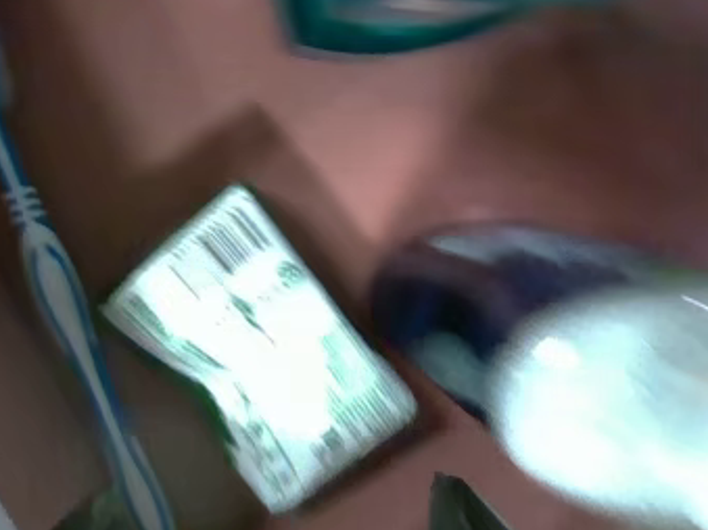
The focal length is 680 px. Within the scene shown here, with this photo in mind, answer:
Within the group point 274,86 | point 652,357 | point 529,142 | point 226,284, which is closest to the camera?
point 652,357

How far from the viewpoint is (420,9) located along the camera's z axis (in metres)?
0.145

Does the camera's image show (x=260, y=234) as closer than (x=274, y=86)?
Yes

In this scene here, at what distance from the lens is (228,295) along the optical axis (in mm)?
185

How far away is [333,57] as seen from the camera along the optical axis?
211mm

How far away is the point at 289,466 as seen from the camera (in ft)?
0.653

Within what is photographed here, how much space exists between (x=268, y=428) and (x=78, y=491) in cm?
5.6

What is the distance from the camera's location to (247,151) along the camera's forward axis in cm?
20.9

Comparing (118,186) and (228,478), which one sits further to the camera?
(228,478)

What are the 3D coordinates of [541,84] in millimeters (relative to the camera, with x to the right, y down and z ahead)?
(60, -58, 232)

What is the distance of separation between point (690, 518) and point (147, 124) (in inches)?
6.52

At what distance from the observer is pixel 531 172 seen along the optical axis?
238 mm

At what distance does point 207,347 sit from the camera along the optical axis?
18.8 centimetres

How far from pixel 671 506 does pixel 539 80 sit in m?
0.144

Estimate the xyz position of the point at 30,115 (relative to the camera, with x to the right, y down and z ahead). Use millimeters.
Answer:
(-95, -44, 188)

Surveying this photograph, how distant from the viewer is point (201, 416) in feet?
0.722

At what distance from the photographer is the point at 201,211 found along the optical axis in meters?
0.208

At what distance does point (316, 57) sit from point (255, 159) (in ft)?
0.119

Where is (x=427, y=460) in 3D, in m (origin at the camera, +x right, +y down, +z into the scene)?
(0.025, 0.070, 0.248)

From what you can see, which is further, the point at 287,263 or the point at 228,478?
the point at 228,478

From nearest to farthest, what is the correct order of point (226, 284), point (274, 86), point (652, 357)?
1. point (652, 357)
2. point (226, 284)
3. point (274, 86)

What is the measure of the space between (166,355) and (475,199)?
11.4cm

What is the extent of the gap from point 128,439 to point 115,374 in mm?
21
